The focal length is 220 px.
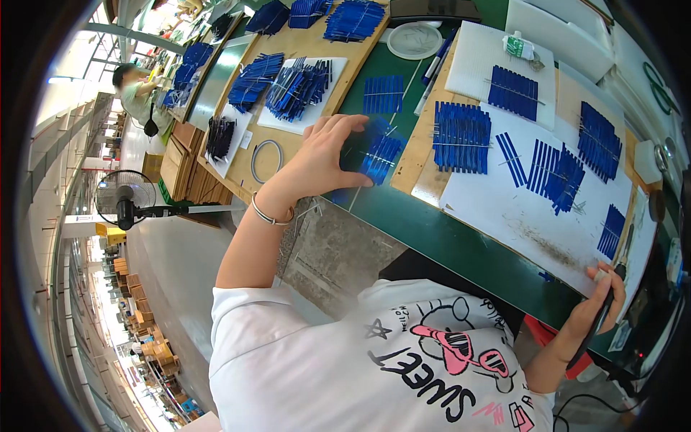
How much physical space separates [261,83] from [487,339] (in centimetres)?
61.6

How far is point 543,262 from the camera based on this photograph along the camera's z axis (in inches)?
8.11

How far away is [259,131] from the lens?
40.7cm

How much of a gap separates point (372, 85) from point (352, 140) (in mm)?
100

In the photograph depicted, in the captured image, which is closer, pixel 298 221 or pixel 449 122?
pixel 449 122

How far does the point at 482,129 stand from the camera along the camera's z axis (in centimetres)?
22.7

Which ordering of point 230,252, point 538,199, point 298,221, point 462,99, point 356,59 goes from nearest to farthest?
point 538,199 < point 462,99 < point 230,252 < point 356,59 < point 298,221

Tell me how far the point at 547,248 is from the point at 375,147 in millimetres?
280

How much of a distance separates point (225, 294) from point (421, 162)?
31.4 centimetres

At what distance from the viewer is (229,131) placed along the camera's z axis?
416 millimetres

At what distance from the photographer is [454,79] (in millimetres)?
231

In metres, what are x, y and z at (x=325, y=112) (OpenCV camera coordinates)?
(-0.054, -0.170, 0.325)

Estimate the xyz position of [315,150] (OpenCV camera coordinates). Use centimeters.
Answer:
(-5.4, -8.3, 25.7)

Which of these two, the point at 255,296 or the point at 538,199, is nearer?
the point at 538,199

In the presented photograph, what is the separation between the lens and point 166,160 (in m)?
1.175

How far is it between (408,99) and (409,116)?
29 millimetres

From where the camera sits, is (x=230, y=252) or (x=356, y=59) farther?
(x=356, y=59)

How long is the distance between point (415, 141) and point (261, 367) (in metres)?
0.309

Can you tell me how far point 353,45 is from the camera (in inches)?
12.28

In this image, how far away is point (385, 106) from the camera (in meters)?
0.306

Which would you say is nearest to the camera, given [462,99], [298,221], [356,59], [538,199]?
[538,199]

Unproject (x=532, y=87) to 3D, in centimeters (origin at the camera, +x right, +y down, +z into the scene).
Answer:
(23.3, -17.7, 18.9)

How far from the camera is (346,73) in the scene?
31.1 cm
